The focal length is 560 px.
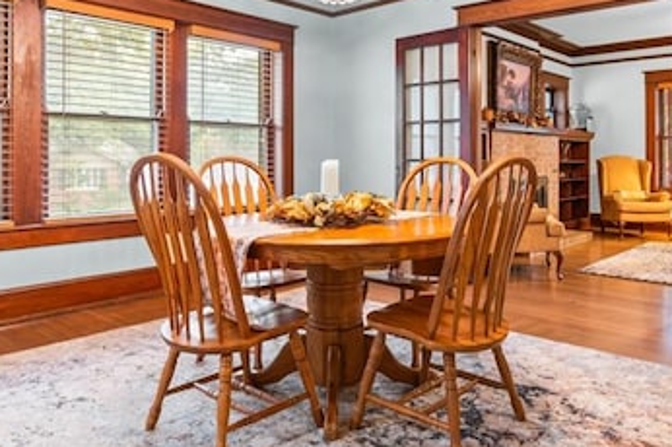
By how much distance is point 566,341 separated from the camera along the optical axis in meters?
3.18

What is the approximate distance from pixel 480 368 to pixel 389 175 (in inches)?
103

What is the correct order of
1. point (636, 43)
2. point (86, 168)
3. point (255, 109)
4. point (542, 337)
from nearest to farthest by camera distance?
1. point (542, 337)
2. point (86, 168)
3. point (255, 109)
4. point (636, 43)

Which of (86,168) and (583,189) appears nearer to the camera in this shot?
(86,168)

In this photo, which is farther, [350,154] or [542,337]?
[350,154]

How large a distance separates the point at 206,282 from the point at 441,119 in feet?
10.7

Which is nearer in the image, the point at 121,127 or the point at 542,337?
the point at 542,337

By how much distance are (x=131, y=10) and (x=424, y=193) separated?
253 centimetres

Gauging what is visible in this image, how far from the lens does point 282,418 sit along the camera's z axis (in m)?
2.30

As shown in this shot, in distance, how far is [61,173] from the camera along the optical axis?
12.7ft

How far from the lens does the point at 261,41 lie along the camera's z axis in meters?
4.82

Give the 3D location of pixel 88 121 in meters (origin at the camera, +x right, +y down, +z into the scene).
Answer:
(-1.71, -0.72, 3.96)

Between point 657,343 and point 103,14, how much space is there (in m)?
4.05

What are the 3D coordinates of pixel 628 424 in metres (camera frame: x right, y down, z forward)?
(1.10, 0.74, 2.17)

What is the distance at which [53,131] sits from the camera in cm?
380

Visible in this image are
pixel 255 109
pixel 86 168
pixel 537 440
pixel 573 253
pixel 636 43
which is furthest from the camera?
pixel 636 43

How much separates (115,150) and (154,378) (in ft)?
6.59

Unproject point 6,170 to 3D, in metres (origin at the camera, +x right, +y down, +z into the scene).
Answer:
(-2.03, -0.35, 3.61)

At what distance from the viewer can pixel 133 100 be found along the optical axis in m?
4.17

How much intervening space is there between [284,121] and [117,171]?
1541mm

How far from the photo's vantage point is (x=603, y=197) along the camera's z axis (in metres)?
7.45

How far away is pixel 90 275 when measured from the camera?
13.2 feet

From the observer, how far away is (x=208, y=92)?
4.60 metres
